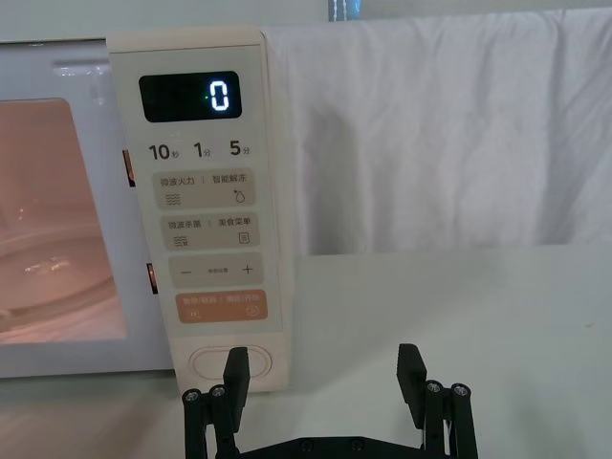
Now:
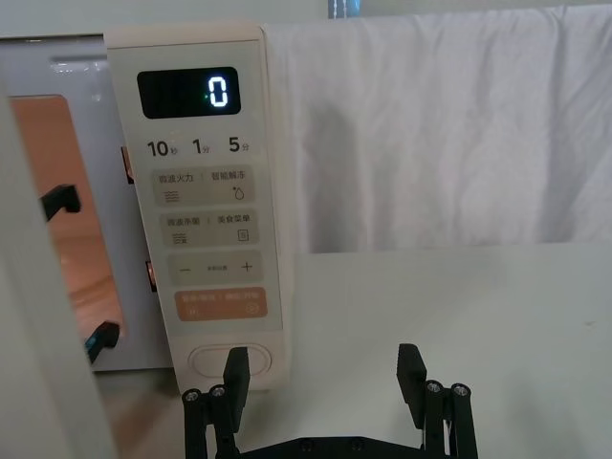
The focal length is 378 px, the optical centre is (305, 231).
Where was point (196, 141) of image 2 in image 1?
[197, 144]
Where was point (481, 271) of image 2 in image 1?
[481, 272]
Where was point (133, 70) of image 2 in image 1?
[135, 74]
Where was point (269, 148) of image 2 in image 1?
[269, 152]
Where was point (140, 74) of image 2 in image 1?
[142, 78]
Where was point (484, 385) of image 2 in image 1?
[484, 385]
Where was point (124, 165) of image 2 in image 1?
[126, 168]
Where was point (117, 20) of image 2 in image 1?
[117, 22]
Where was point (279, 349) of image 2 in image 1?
[280, 351]
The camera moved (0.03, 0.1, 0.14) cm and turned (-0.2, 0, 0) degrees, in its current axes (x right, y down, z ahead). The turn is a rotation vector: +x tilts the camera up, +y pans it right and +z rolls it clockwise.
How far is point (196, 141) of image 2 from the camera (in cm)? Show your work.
Match in image 1: (197, 144)
Lens distortion: small
Without the rotation = (197, 144) rotated by (0.2, 0, 0) degrees = (197, 143)
Parallax in y = 143 − 141 = 2 px, too small to triangulate
Estimated depth ≈ 20.8 cm
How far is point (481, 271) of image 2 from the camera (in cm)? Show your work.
Match in image 1: (481, 272)
Lens distortion: small
Without the rotation = (481, 272) rotated by (0.2, 0, 0) degrees = (481, 271)
Parallax in x = 481 − 481 = 0 px, too small to triangulate
Estimated depth ≈ 45.2 cm
